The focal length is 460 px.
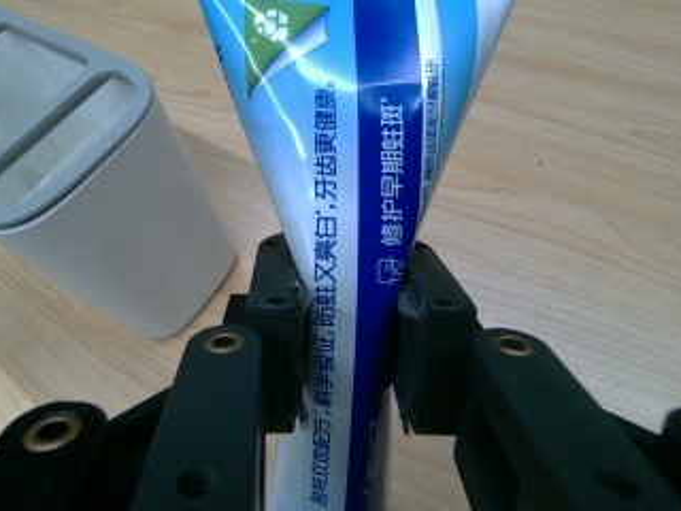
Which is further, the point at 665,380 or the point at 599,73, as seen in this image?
the point at 599,73

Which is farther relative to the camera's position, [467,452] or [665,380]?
[665,380]

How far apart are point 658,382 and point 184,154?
0.699 feet

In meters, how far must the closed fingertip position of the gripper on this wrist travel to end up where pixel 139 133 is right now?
0.089

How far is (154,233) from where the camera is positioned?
0.577 feet

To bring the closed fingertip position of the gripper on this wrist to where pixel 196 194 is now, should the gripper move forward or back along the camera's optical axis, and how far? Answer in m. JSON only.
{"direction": "forward", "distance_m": 0.080}

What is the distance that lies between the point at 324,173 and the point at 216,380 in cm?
3.5

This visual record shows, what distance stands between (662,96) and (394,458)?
245mm

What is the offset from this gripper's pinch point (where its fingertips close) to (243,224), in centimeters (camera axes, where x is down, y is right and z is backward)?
(-2.6, -5.4, -14.4)

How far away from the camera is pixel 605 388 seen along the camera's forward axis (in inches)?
7.79

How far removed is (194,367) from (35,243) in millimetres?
106

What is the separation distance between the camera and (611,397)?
0.196m

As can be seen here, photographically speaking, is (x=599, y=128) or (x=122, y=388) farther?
(x=599, y=128)

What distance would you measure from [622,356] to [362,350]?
0.167 meters

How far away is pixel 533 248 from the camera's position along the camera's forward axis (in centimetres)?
23.3

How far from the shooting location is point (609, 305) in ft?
0.704

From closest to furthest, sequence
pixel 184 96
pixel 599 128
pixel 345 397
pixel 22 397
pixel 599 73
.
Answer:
pixel 345 397, pixel 22 397, pixel 599 128, pixel 599 73, pixel 184 96

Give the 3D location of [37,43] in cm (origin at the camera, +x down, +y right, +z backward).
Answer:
(-9.0, -12.9, -18.5)

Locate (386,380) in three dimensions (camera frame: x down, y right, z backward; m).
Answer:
(0.024, 0.009, -0.090)

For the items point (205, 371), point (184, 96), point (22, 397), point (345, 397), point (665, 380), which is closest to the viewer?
point (205, 371)

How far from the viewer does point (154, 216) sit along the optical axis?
17.1 cm

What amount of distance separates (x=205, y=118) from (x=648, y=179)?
10.18 inches

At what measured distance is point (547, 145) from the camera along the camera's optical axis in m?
0.262

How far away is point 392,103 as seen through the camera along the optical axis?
2.76 inches

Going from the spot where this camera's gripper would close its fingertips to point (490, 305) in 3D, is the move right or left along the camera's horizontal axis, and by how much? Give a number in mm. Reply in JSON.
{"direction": "right", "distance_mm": 69}

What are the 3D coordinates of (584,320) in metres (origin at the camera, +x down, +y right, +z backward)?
(0.029, 0.107, -0.213)

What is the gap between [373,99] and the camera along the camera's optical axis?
7.0 cm
